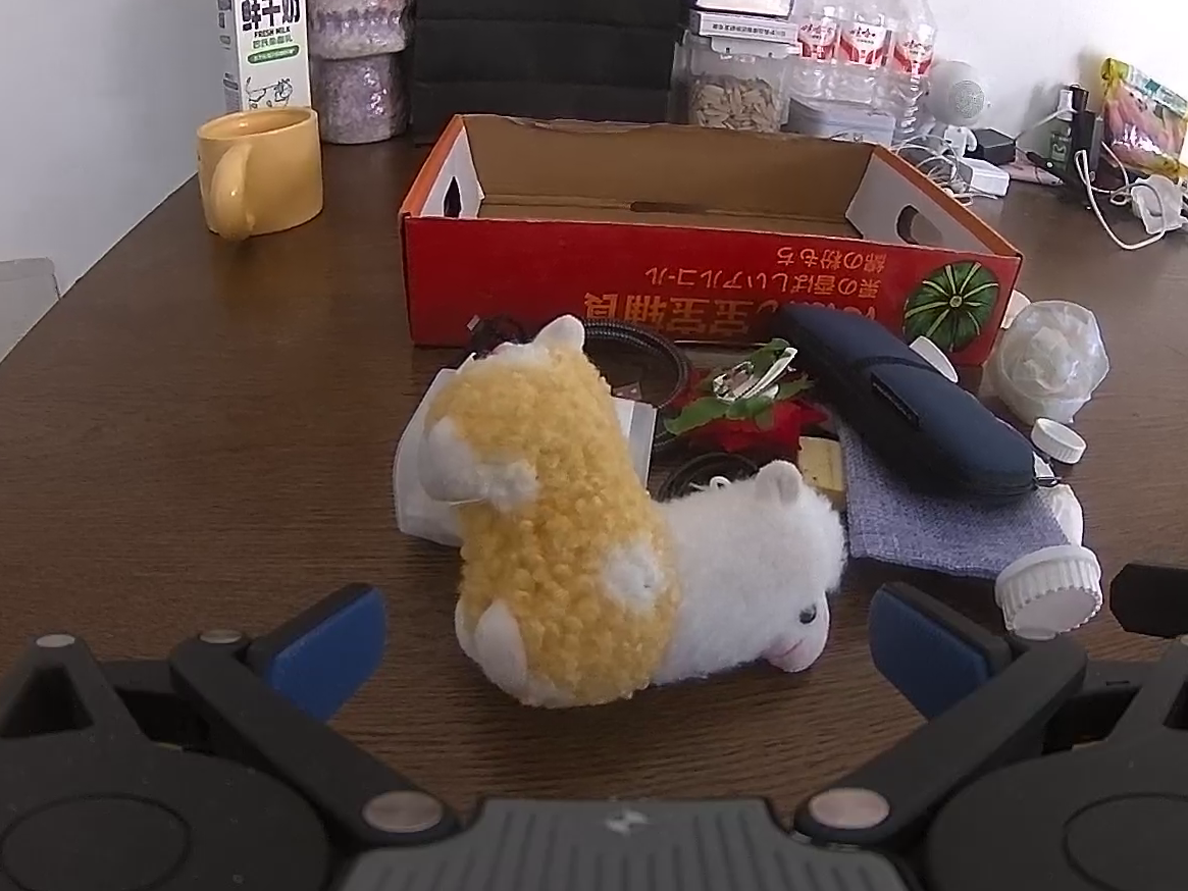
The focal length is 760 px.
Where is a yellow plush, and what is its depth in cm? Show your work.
Position in the image: (568, 597)
Edge pixels: (468, 362), (614, 700)
Size in pixels = sqrt((614 - 468)^2 + (700 - 362)^2) = 368 px
Actual size: about 9.9 cm
Depth = focal length * actual size / size in pixels = 760 * 9.9 / 368 = 20.4 cm
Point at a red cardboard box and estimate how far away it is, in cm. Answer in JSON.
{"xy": [539, 248], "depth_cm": 35.3}
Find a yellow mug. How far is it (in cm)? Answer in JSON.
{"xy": [256, 161], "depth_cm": 46.6}
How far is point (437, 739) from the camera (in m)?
0.203
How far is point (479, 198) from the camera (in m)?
0.555
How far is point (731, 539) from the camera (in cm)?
21.4
